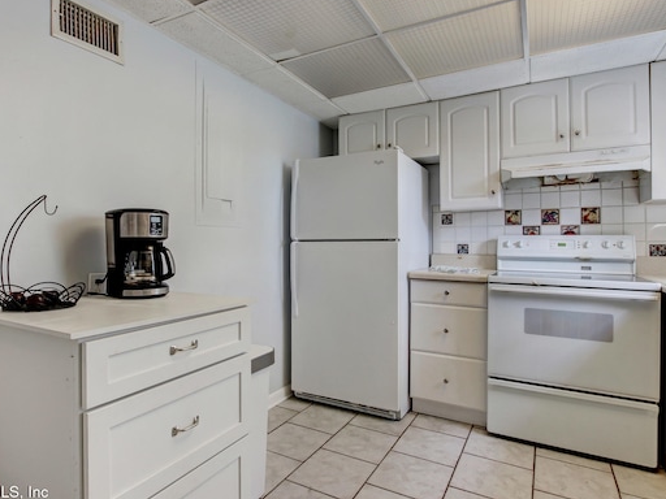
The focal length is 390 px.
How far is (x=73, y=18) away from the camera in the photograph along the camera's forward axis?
1.47m

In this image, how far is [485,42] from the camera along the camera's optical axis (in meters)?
1.99

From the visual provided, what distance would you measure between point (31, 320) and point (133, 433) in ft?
1.35

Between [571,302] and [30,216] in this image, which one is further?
[571,302]

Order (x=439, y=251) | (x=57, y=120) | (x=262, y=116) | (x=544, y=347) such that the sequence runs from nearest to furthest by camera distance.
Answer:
1. (x=57, y=120)
2. (x=544, y=347)
3. (x=262, y=116)
4. (x=439, y=251)

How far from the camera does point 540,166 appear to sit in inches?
94.5

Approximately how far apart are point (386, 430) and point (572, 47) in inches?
92.1

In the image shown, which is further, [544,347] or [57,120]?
[544,347]

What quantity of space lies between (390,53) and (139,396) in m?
1.98

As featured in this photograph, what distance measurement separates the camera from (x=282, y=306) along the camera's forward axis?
2808 mm

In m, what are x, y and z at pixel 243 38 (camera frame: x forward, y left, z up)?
(1.91, 0.45, 1.06)

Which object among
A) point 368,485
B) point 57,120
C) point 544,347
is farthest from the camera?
point 544,347

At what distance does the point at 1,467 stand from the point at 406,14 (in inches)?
87.4

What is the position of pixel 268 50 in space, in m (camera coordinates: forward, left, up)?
(2.03, 0.35, 1.07)

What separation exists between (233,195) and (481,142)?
1.66m

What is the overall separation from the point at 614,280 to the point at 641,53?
121cm

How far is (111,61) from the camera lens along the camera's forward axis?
1.62m

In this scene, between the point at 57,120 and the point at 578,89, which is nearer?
the point at 57,120

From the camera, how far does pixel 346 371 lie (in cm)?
257

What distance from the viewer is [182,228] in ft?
6.50

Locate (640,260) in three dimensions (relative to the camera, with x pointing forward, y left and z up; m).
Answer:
(2.43, -1.86, -0.06)

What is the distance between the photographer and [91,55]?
1.55 m

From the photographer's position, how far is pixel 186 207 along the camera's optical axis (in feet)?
6.54
